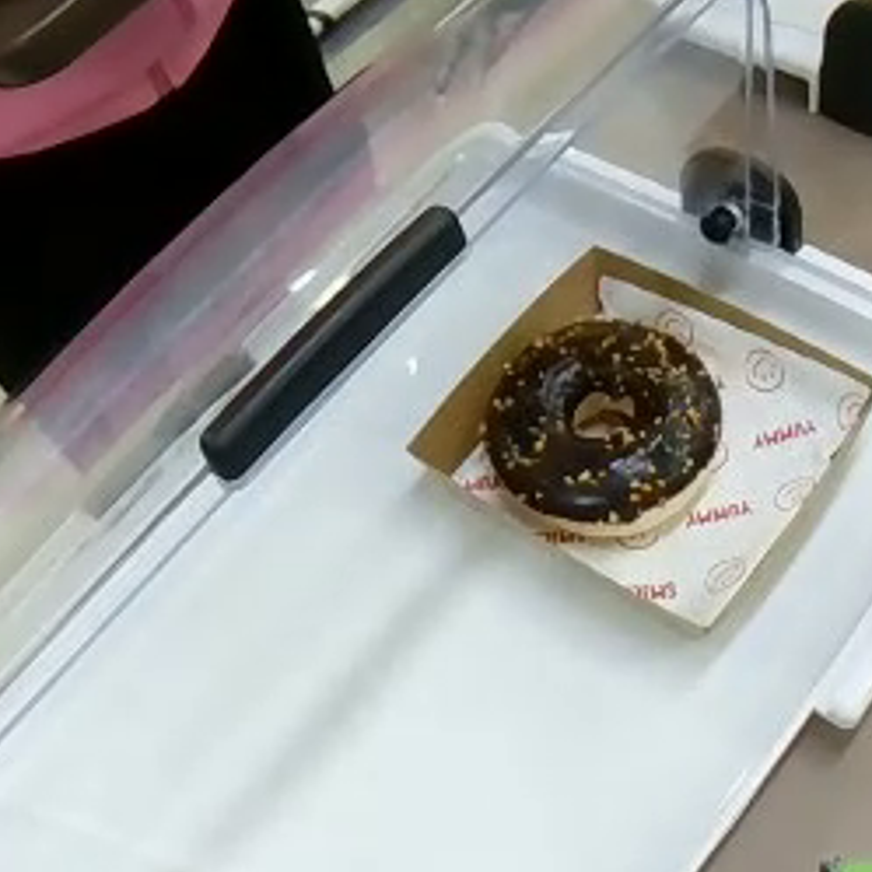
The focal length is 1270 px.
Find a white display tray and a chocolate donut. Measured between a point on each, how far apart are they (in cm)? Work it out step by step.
White display tray: at (383, 779), depth ≈ 46.1 cm
Chocolate donut: at (600, 428), depth ≈ 49.1 cm
Difference across the image ≈ 15.5 cm
Depth difference = 49.1 - 46.1 = 3.0 cm
Total distance = sqrt(difference across the image^2 + depth difference^2) = sqrt(15.5^2 + 3.0^2) = 15.8 cm
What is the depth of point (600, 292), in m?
0.536
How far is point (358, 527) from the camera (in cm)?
51.8
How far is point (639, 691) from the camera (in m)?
0.460
